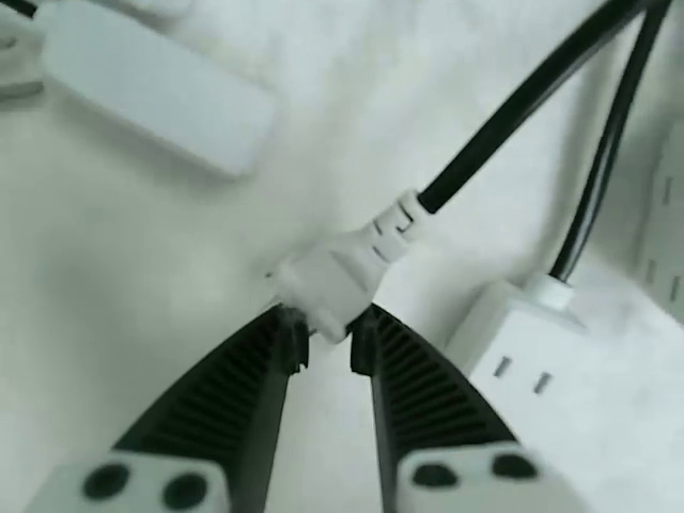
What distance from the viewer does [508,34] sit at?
12.4 centimetres

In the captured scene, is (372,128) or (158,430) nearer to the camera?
(158,430)

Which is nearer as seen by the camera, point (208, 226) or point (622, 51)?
point (622, 51)

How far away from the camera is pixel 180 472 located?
2.88 inches

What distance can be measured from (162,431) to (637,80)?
128 mm

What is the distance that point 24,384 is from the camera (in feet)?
0.60

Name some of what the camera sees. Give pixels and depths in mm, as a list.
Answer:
- white two-prong plug (341,277): 117 mm
- white outlet block (524,369): 142 mm

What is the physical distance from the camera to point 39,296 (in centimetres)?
17.0

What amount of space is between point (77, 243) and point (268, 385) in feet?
0.32

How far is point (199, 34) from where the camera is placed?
0.12m

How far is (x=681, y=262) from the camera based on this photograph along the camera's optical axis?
0.394ft

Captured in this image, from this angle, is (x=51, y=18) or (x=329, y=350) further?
(x=329, y=350)

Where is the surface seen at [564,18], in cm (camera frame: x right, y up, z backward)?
(5.6, 5.6, -11.9)

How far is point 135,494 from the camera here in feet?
0.23

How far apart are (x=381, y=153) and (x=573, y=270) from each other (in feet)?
0.21

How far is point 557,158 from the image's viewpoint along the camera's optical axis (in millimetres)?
131

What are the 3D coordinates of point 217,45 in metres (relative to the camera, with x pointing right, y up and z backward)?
(-0.030, 0.052, -0.125)

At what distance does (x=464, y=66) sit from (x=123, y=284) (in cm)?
12.7
